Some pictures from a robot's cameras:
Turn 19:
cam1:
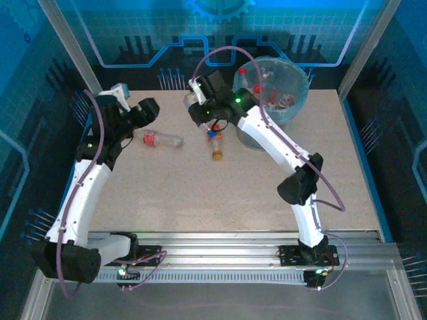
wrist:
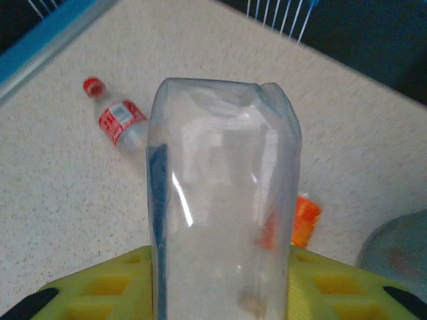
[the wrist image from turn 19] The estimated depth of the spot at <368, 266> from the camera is 12 inches.
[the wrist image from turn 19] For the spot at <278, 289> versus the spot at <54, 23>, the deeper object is the spot at <54, 23>.
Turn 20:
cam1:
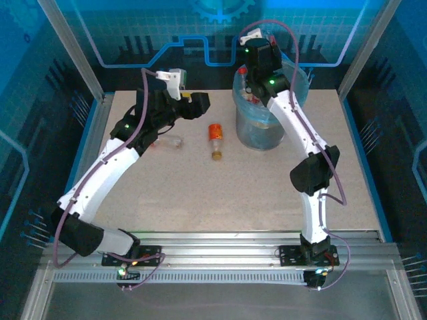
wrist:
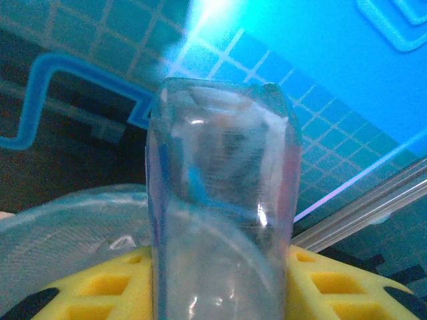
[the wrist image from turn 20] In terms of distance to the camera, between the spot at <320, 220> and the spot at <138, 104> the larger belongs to the spot at <320, 220>.
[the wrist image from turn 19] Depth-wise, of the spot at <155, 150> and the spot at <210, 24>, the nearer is the spot at <155, 150>.
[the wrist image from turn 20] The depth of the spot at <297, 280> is 3 inches.
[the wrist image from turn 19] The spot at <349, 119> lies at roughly 16 inches from the camera.
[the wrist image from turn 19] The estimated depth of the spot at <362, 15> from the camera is 14 inches.
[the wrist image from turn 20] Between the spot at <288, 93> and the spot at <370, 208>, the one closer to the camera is the spot at <288, 93>.
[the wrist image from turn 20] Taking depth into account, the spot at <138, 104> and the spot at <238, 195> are 10 inches apart.
